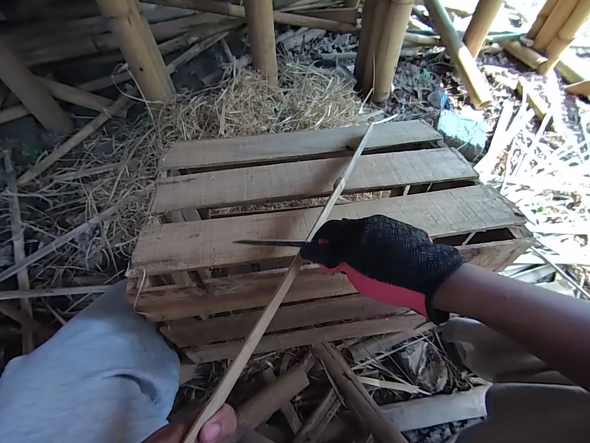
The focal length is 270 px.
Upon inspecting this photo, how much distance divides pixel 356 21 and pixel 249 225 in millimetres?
1263

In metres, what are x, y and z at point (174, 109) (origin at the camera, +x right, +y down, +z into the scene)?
(-0.428, -0.398, 0.958)

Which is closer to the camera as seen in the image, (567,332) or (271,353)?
(567,332)

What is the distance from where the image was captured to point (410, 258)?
0.24m

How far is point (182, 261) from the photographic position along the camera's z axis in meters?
0.38

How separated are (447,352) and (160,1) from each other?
4.947ft

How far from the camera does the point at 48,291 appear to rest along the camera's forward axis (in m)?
0.74

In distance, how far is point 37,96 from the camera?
1.02m

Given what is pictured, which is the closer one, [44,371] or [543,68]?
[44,371]

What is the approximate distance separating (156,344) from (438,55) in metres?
1.87

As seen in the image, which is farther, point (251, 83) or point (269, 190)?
point (251, 83)

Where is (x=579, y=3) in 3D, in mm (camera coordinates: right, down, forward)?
(1319, -1010, 1248)

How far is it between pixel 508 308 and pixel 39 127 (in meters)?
1.59

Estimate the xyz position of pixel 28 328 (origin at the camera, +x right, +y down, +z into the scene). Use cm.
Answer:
(-68.6, 27.5, 69.2)

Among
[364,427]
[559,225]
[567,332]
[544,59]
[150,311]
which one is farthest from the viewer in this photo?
[544,59]

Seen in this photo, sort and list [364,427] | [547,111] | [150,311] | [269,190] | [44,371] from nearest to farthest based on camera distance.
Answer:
[44,371] → [150,311] → [269,190] → [364,427] → [547,111]

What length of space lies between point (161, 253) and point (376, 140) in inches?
18.27

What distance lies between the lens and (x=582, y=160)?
1.12 metres

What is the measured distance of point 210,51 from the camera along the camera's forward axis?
1452 mm

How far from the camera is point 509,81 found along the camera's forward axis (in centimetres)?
138.1

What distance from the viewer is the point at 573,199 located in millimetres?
995

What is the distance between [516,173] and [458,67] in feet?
2.09

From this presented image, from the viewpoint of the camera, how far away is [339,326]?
57.9cm
